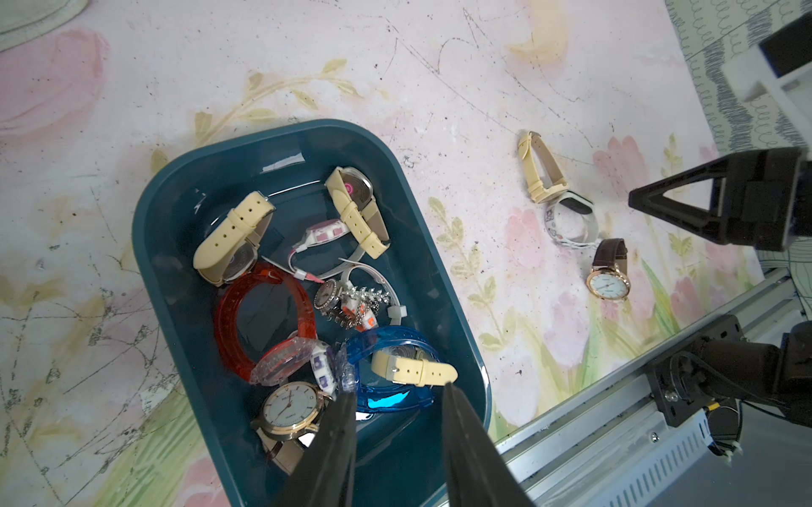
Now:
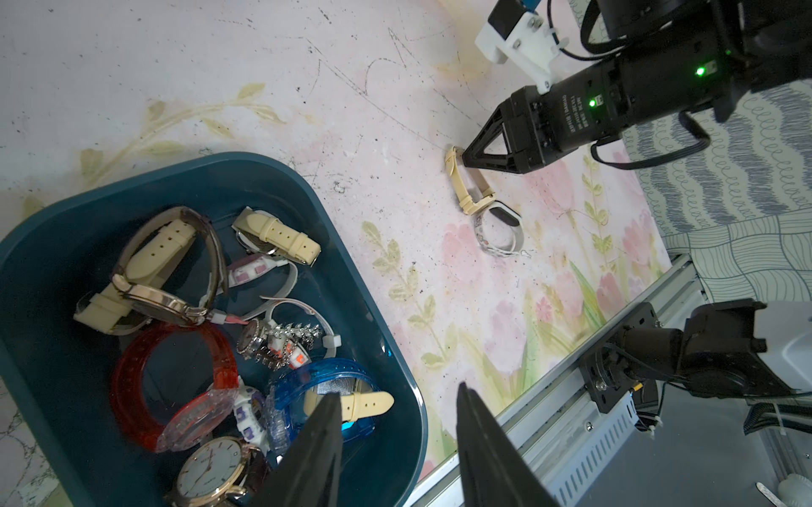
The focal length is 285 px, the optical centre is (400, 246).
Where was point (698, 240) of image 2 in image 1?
[801, 252]
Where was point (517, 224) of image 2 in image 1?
[589, 216]
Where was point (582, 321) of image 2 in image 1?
[652, 325]
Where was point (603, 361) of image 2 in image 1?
[677, 369]
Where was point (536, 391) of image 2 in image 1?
[596, 391]
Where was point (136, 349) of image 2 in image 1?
[233, 292]
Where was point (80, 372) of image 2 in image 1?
[194, 298]
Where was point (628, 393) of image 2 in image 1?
[702, 411]
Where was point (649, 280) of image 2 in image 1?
[735, 291]
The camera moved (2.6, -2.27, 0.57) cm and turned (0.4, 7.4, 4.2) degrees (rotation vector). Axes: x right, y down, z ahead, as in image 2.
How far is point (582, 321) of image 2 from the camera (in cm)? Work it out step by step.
Match in image 1: (652, 325)
Lens distortion: small
With the camera's turn undone = (652, 325) rotated by (-0.4, -7.4, -4.2) degrees = (598, 304)
Parallax in y = 304 - 321 = -17 px
Pixels from centre = 304 - 246 = 58 px
Depth = (focal length * move down - pixels from centre * move ahead) / parallax = (285 * (-2.27) - 58 * 0.57) / (-17) = (-646.95 - 33.06) / (-17) = -680.01 / (-17) = 40.0 cm
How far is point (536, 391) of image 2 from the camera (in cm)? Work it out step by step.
Match in image 1: (596, 391)
Lens distortion: small, but non-square pixels can throw off triangulation
Depth by eye ~ 33.6 cm
